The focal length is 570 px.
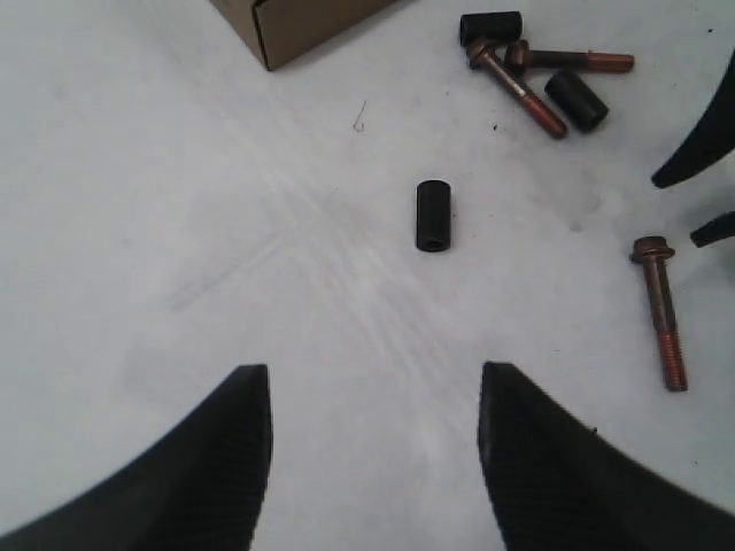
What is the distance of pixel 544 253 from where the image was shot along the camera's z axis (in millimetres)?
287

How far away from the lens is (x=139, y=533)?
0.204 feet

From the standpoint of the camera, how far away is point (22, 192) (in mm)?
299

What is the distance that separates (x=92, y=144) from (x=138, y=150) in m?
0.026

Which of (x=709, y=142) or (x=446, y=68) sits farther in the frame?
(x=446, y=68)

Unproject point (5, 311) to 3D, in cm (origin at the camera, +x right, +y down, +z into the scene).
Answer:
(-17.4, 2.9, 27.5)

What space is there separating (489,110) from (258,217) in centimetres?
14.2

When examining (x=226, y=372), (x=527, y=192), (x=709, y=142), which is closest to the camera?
(x=709, y=142)

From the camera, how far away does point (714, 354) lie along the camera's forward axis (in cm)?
26.7

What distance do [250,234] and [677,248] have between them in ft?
0.708

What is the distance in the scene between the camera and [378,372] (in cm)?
26.4

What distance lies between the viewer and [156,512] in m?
0.067

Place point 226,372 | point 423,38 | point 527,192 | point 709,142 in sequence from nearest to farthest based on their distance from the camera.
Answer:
point 709,142
point 226,372
point 527,192
point 423,38

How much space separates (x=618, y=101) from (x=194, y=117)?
23.8 centimetres

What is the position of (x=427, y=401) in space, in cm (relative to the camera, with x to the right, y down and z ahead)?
(2.7, 6.8, 25.9)

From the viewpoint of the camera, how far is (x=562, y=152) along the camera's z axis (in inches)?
12.22

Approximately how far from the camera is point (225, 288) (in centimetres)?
28.0

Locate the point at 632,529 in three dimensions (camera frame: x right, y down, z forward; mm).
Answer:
(29, 30, 62)

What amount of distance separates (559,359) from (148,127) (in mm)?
247

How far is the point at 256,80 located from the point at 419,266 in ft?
0.478

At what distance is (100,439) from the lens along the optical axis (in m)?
0.252
